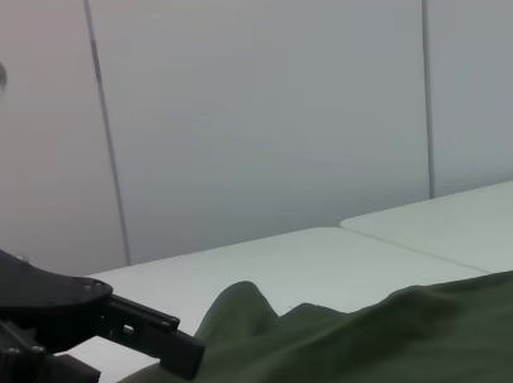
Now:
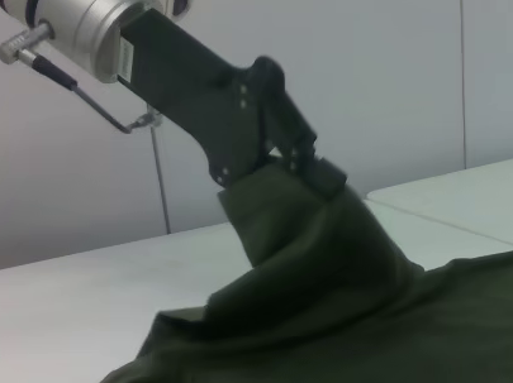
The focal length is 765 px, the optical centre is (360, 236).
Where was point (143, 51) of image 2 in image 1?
moved
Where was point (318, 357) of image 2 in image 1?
[292, 379]
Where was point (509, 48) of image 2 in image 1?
[476, 81]
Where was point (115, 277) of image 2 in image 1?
hidden
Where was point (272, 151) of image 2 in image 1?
moved
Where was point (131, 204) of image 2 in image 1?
[108, 232]
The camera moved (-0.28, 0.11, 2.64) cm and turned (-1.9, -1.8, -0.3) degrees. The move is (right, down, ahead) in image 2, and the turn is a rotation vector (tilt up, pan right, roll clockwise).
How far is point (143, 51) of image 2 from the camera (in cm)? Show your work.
Match in image 1: it moved, so can't triangulate
Depth by eye ≈ 47.8 cm
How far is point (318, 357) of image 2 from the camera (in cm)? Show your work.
Match in image 1: (292, 379)
Lens distortion: small
Corrected for the turn = (292, 379) rotated by (1.9, 1.8, 0.3) degrees = (316, 352)
Disparity in y = 352 - 357 = -5 px, too small to triangulate
Depth by eye ≈ 46.2 cm
